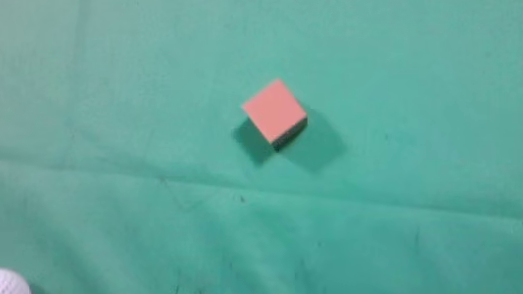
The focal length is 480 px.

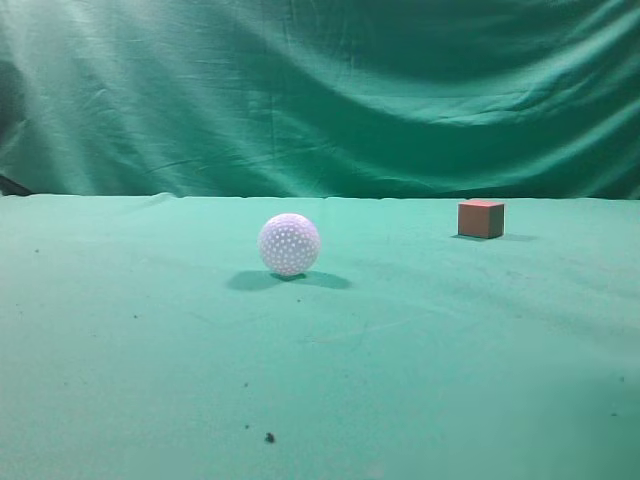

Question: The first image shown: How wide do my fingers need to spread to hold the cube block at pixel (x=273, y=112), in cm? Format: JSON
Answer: {"value_cm": 3.1}

